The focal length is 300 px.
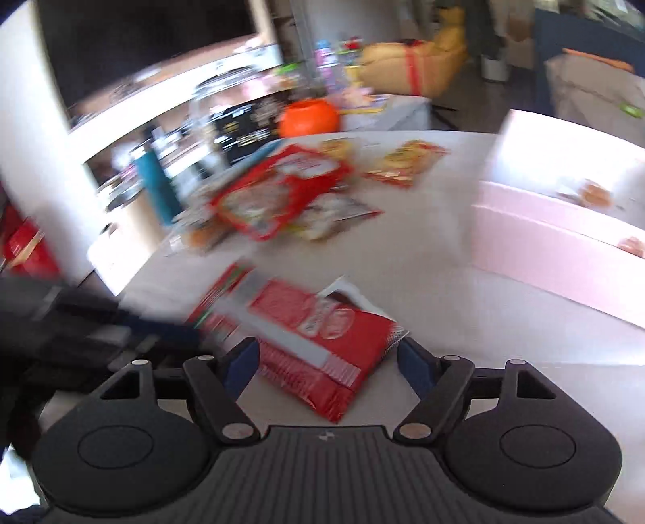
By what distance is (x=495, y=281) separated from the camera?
181 mm

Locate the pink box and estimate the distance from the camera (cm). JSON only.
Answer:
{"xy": [564, 226], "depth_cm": 12.9}

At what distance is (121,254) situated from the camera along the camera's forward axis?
447 millimetres

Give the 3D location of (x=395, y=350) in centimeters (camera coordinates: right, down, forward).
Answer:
(3.9, 4.4, 16.3)

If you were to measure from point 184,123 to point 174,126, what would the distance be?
11.0 centimetres

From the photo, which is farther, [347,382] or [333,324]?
[333,324]

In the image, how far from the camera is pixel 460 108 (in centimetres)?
202.3

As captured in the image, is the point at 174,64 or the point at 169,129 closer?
the point at 174,64

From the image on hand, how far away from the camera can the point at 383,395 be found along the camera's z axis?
0.146 metres

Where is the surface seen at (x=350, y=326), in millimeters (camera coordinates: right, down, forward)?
(14, 30, 167)

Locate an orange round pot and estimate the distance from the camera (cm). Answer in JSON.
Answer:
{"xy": [308, 117], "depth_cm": 61.8}

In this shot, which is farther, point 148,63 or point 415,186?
point 148,63

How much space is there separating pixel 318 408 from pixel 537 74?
1.987 metres

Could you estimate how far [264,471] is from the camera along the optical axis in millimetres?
45

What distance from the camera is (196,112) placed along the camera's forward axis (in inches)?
29.25

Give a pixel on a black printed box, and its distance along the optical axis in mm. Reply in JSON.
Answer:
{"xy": [246, 129], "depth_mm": 716}

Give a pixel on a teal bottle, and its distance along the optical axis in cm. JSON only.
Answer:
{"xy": [155, 181], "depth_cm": 53.6}

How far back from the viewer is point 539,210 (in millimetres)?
135

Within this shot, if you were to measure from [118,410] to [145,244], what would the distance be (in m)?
0.506

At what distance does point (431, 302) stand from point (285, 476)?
0.157 metres

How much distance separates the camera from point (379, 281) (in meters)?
0.204
